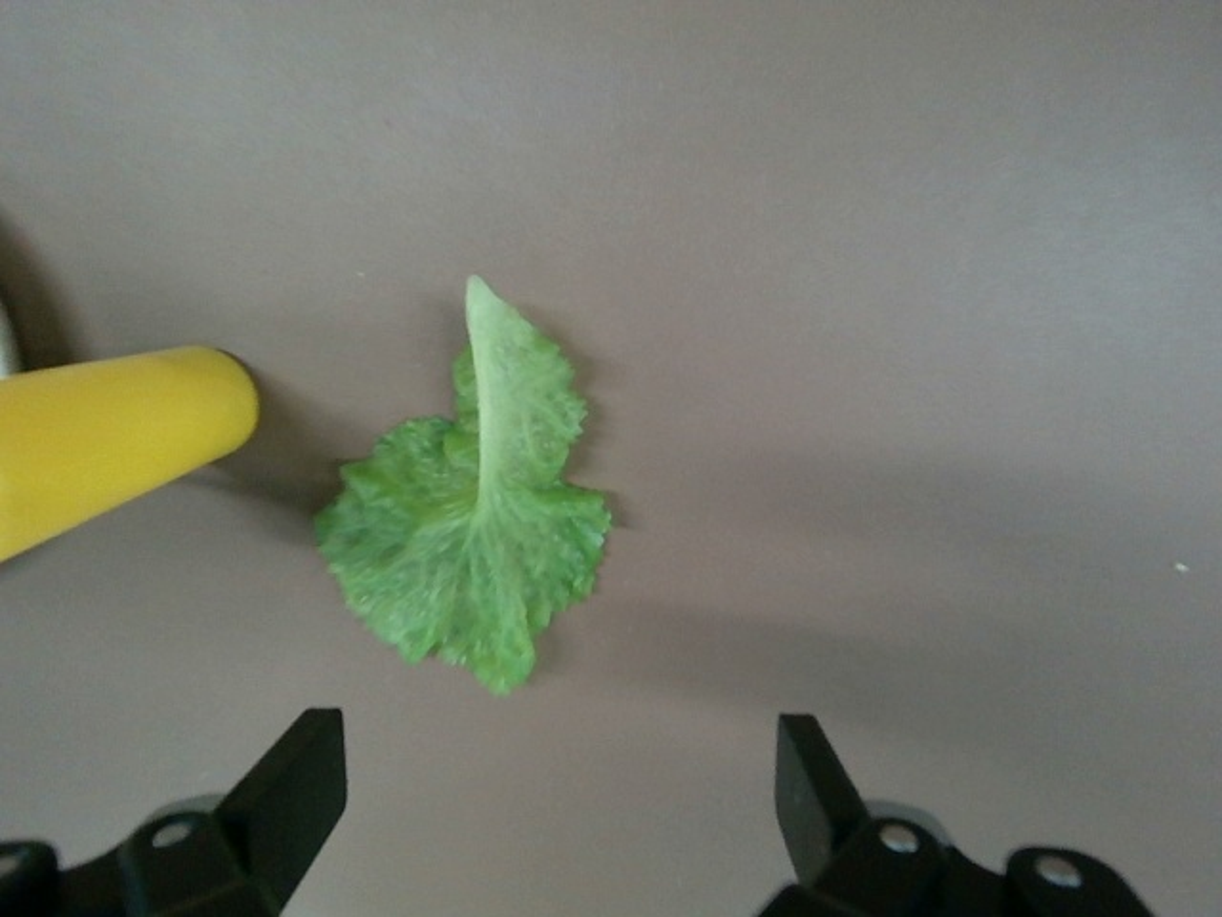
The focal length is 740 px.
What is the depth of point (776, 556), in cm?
31.8
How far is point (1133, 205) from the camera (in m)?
0.279
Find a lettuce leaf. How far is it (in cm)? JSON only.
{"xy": [455, 539], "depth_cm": 30.2}
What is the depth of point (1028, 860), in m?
0.099
